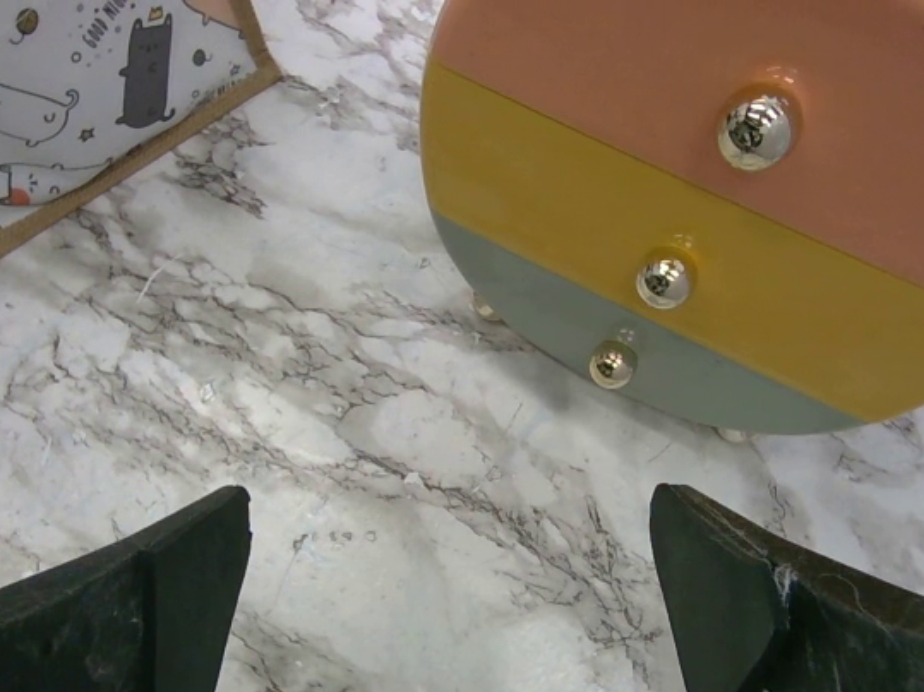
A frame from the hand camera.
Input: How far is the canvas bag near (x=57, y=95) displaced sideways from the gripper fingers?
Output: Left by 21.3 centimeters
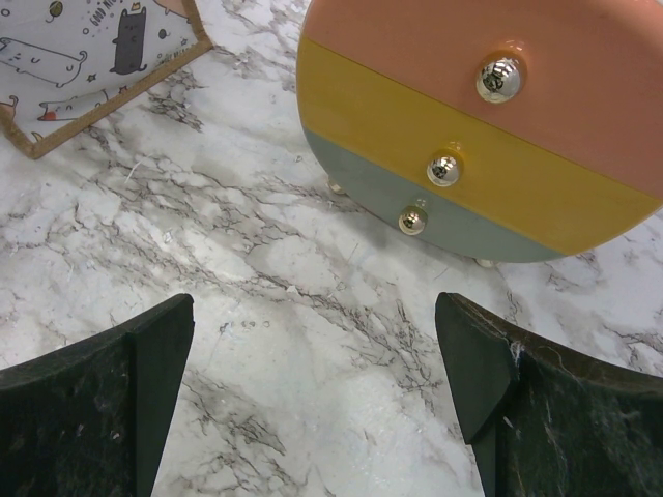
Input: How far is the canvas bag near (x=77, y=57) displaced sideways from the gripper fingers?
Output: Left by 21.3 centimeters
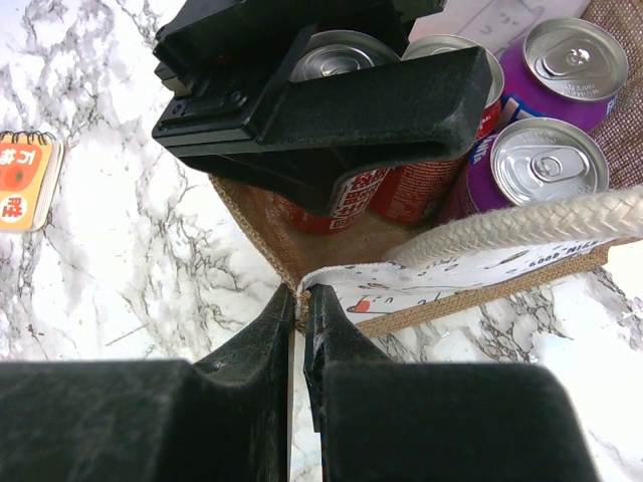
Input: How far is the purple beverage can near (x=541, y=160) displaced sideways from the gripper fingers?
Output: Right by 10.9 centimeters
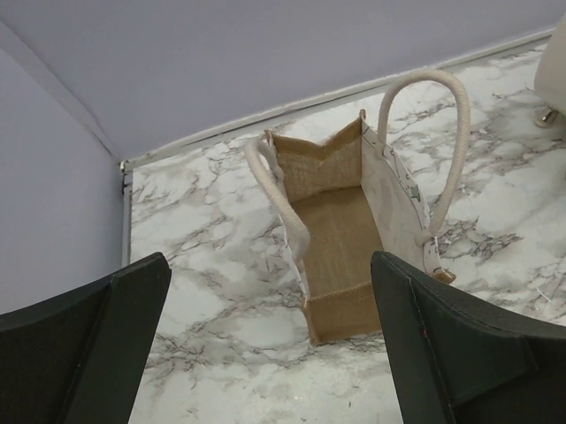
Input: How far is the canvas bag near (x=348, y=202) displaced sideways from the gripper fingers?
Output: Right by 10.2 centimeters
